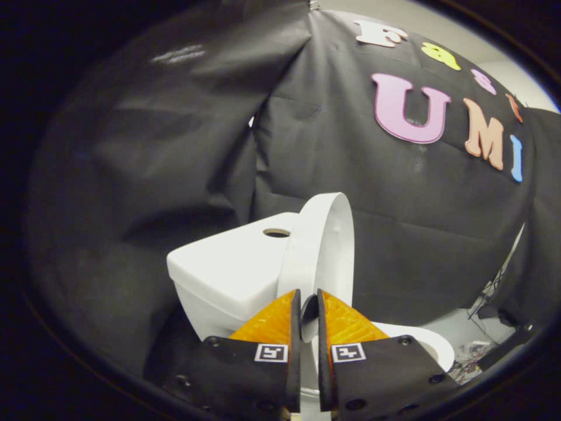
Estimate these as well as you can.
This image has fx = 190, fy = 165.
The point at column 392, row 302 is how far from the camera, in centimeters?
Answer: About 63.1 cm.
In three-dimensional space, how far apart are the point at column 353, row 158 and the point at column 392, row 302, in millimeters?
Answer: The distance is about 701 mm.
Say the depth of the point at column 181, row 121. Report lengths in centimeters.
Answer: About 26.9 cm.
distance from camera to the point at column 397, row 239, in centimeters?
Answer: Looks like 58.1 cm.
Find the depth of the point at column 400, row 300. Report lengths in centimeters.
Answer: The depth is 62.1 cm.
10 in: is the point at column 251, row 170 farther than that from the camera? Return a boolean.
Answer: True
